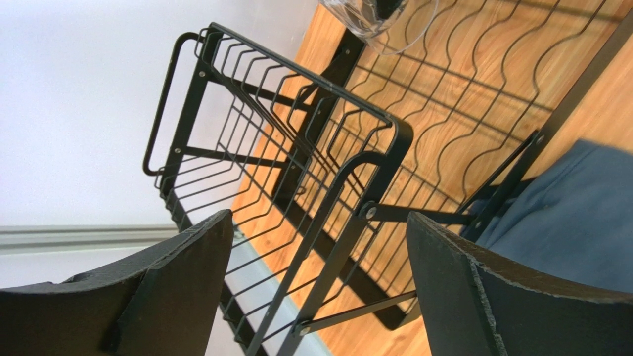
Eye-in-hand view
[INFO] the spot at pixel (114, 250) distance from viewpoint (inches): 22.2
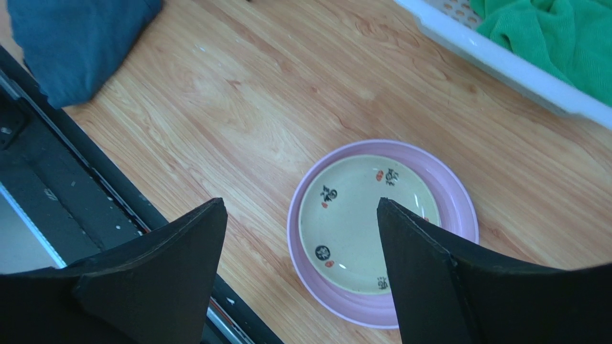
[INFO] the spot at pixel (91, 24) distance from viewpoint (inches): 17.1
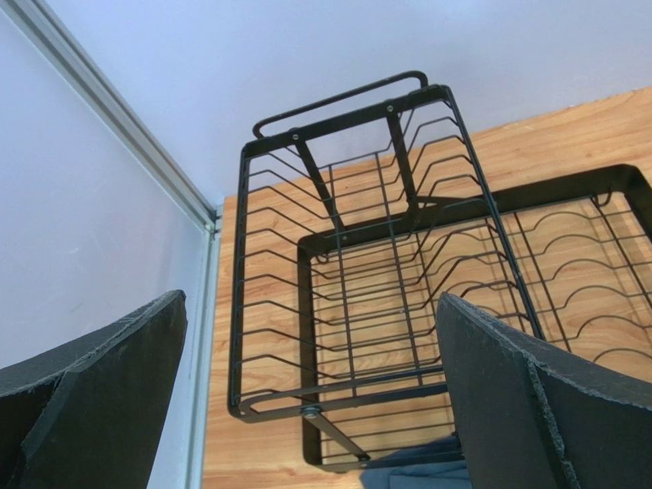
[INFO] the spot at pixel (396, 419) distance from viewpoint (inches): 19.5
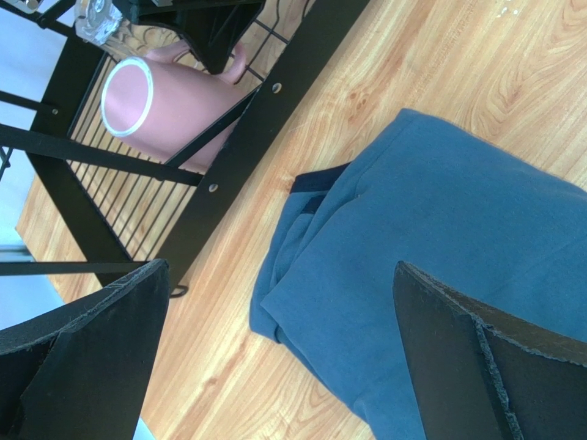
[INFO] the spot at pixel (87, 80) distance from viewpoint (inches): 19.1
